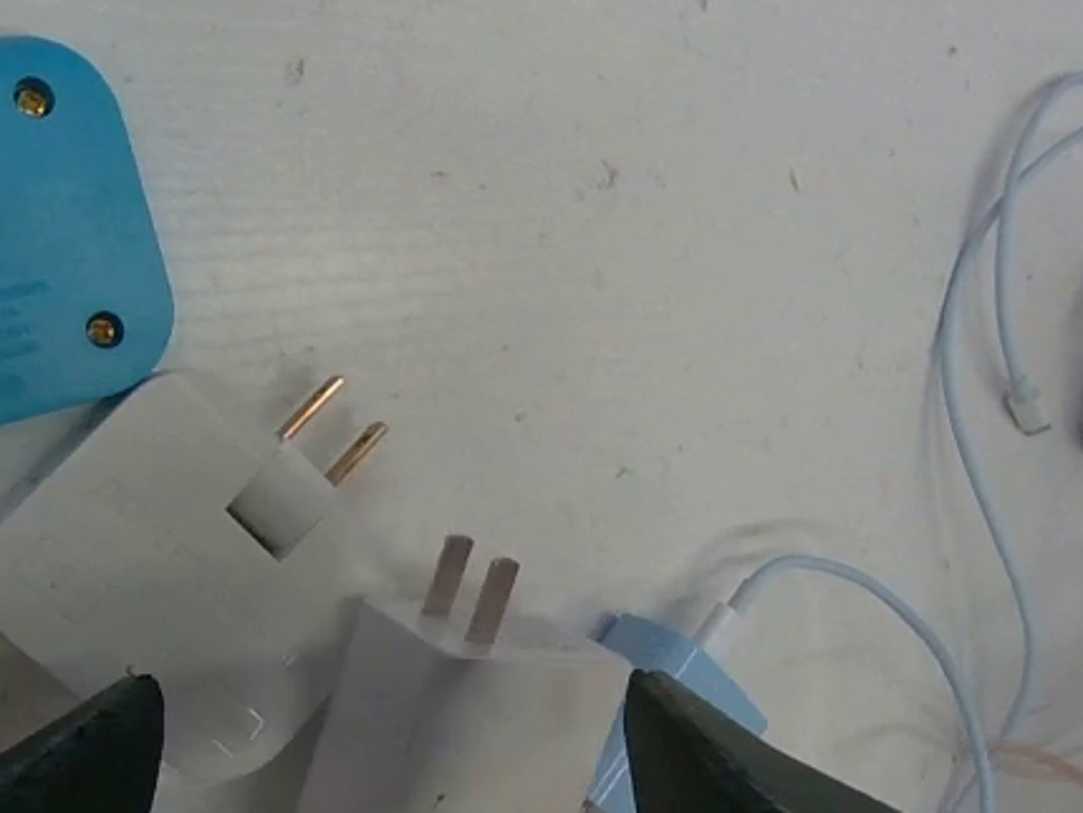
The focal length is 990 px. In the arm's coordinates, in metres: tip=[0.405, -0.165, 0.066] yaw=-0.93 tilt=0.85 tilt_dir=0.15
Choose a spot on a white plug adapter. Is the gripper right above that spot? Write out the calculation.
White plug adapter: pixel (465, 733)
Going straight down, the gripper lands at: (305, 636)
Error right in the image ≈ 0.019 m
Error up in the image ≈ -0.014 m
Image right, in the arm's axes = (cos(yaw), sin(yaw)) = (cos(-0.93), sin(-0.93)) = (0.598, -0.802)
Image up, in the arm's axes = (-sin(yaw), cos(yaw)) = (0.802, 0.598)
Move = error right × image right + error up × image up = 0.019 × (0.598, -0.802) + (-0.014) × (0.802, 0.598) = (0.000, -0.024) m
New position = tip + move = (0.405, -0.165) + (0.000, -0.024) = (0.405, -0.189) m
Length of the move = √(0.000² + (-0.024)²) = 0.024 m
Lined up (within 0.02 m)? 0.024 ≥ 0.02, so no
